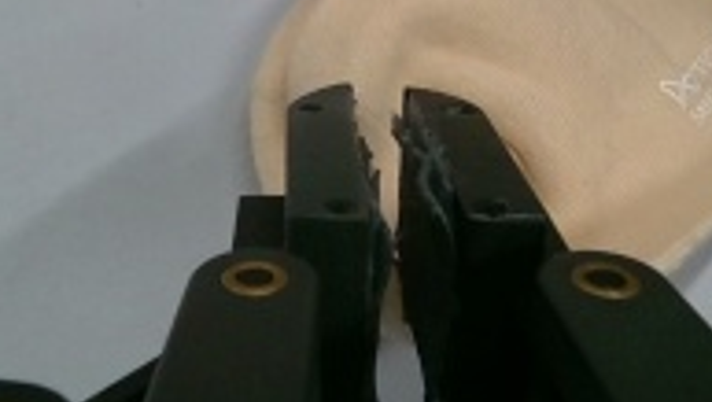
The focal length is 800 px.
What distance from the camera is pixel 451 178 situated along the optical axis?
84 millimetres

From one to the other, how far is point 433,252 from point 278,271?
0.019 meters

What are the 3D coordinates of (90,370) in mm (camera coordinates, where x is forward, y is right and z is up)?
(108, -36, -23)

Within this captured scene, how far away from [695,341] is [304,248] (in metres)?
0.035

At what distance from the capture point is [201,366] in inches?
2.44

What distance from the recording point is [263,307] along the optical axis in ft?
0.226

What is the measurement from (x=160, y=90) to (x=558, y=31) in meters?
0.068

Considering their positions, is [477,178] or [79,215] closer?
[477,178]

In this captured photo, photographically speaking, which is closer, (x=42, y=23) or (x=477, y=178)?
(x=477, y=178)

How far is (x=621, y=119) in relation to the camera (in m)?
0.135

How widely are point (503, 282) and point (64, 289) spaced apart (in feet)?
0.210

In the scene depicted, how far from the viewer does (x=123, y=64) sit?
5.02 inches

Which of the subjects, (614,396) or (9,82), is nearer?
(614,396)

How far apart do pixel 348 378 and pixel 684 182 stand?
0.079 metres

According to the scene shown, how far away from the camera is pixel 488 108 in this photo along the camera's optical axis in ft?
0.398

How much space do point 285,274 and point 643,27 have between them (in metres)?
0.104

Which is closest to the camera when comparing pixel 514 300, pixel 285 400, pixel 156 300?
pixel 285 400

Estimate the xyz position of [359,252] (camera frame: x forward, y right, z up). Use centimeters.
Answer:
(7.9, 0.0, -0.5)

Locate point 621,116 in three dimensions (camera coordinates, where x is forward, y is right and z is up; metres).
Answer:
(0.135, 0.044, 0.014)

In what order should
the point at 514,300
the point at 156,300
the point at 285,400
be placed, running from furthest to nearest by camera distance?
the point at 156,300, the point at 514,300, the point at 285,400

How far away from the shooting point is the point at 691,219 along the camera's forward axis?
13.1cm

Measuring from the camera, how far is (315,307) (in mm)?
69

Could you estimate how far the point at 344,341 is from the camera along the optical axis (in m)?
0.080
